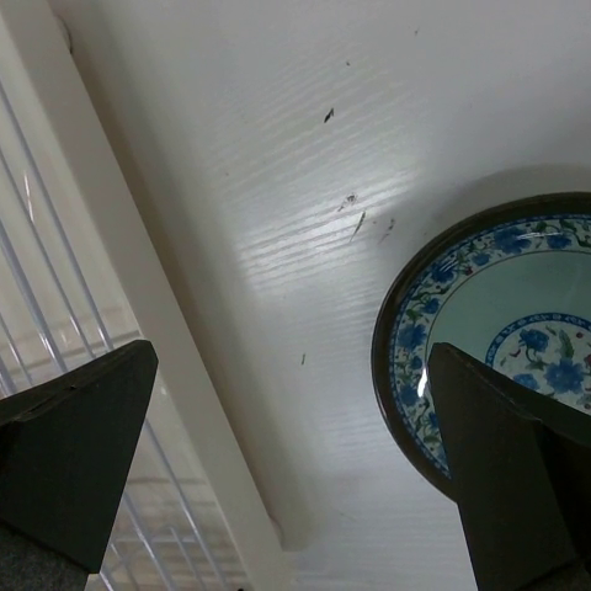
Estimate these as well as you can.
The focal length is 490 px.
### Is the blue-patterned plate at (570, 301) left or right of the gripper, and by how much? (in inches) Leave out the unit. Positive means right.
+4.3

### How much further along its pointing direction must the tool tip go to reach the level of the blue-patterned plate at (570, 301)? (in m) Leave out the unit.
0.039

